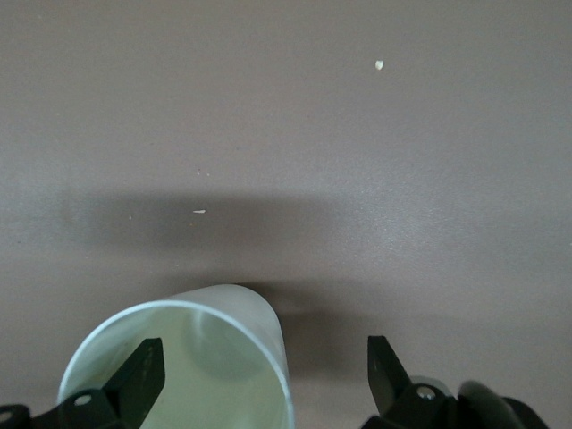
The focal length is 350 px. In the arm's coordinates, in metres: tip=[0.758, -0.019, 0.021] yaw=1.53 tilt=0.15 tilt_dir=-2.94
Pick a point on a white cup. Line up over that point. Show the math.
White cup: at (219, 332)
Spot straight below the gripper: (269, 327)
Gap right in the image ≈ -0.027 m
Gap up in the image ≈ -0.003 m
Image right, in the arm's axes = (cos(yaw), sin(yaw)) = (cos(1.53), sin(1.53)) = (0.041, 0.999)
Image up, in the arm's axes = (-sin(yaw), cos(yaw)) = (-0.999, 0.041)
Move = gap right × image right + gap up × image up = -0.027 × (0.041, 0.999) + (-0.003) × (-0.999, 0.041) = (0.002, -0.027) m
Target = tip + move = (0.758, -0.019) + (0.002, -0.027) = (0.760, -0.046) m
Length of the move = √(0.002² + (-0.027)²) = 0.027 m
Lined up to begin with (within 0.02 m)? 0.027 ≥ 0.02, so no
